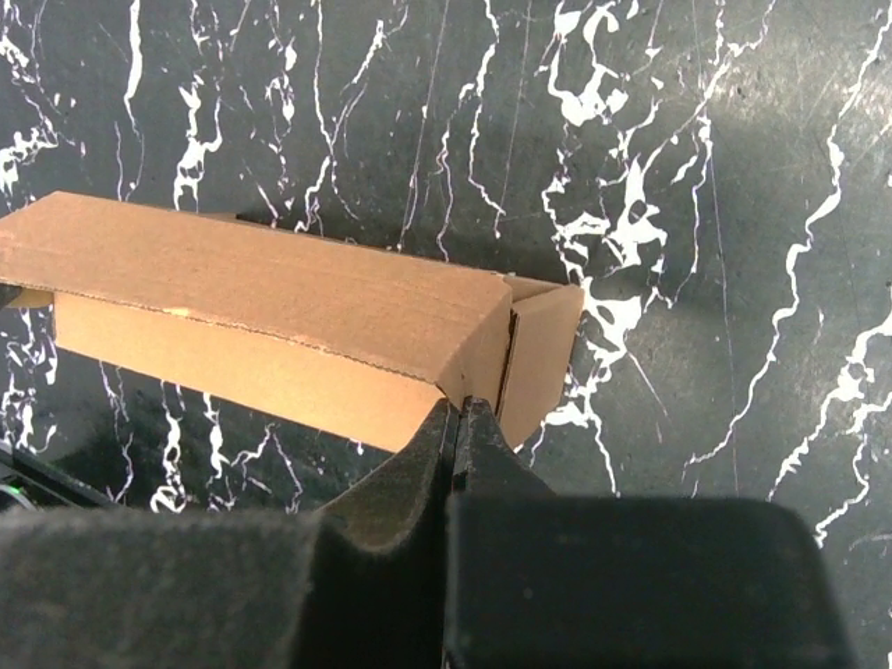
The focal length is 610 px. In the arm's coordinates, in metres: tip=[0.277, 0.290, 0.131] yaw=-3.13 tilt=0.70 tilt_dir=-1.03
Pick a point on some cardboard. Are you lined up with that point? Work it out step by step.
Cardboard: at (324, 331)
Spot straight below the gripper: (522, 358)
Offset right in the image ≈ -0.037 m
Offset up in the image ≈ 0.017 m
Image right, in the arm's axes = (cos(yaw), sin(yaw)) = (cos(-3.13), sin(-3.13)) = (-1.000, -0.012)
Image up, in the arm's axes = (-sin(yaw), cos(yaw)) = (0.012, -1.000)
Move = offset right · image right + offset up · image up = -0.037 · (-1.000, -0.012) + 0.017 · (0.012, -1.000) = (0.037, -0.017) m
Target = tip + move = (0.277, 0.290) + (0.037, -0.017) = (0.314, 0.273) m
Length of the move = √(0.037² + (-0.017)²) = 0.041 m
Lined up (within 0.02 m)? 0.041 ≥ 0.02, so no
